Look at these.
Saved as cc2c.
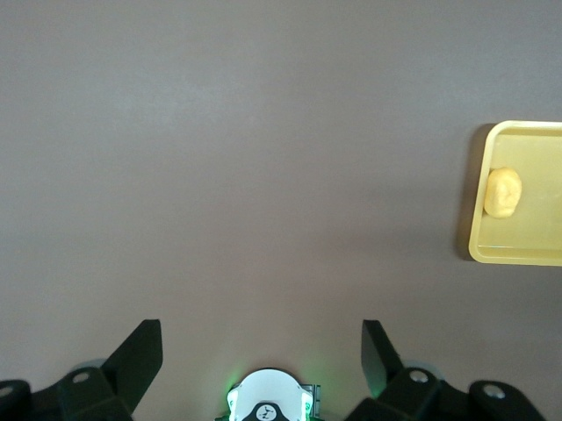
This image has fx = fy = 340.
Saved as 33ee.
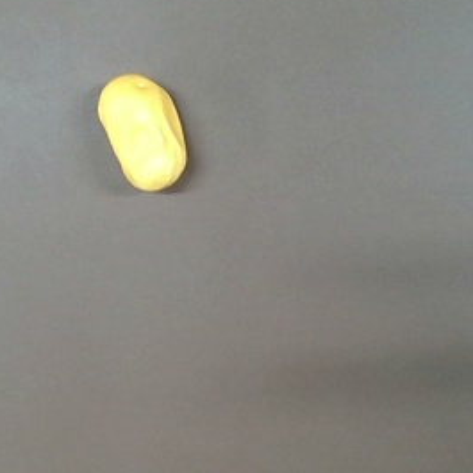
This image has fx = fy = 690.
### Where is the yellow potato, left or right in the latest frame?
left

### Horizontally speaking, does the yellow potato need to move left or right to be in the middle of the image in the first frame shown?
left

